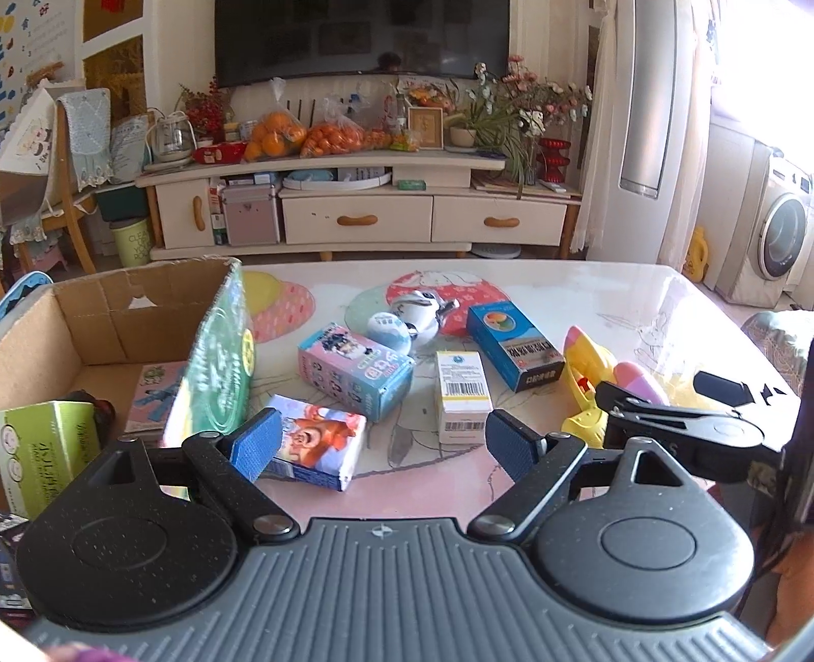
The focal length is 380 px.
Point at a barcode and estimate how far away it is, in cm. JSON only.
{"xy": [460, 389], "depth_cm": 27.3}
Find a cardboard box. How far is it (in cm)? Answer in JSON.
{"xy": [76, 326], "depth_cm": 28.9}
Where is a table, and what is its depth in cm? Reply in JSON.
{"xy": [584, 290], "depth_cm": 44.7}
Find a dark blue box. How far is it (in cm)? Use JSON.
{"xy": [514, 343], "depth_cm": 32.4}
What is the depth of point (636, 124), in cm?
100.6
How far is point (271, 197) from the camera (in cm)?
121.0
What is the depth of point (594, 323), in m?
0.386
